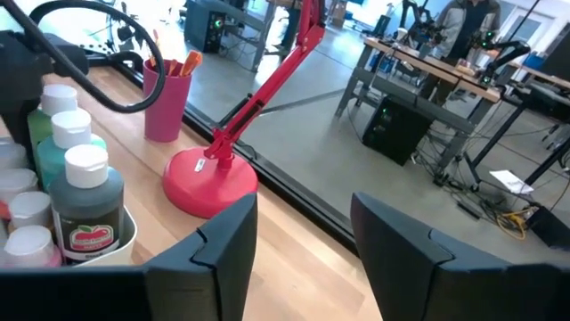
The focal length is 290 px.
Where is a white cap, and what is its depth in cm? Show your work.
Location: (85, 156)
Edge pixels: (86, 144), (86, 188)
Size in the image = 188 − 144 = 44 px
Physical size ≈ 3.3 cm
Depth = focal length × physical size / size in the image = 290 × 3.3 / 44 = 21.8 cm
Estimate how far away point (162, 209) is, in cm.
40.2
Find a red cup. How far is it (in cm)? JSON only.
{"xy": [165, 111], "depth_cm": 48.8}
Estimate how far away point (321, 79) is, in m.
3.955
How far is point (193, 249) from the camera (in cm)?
6.5
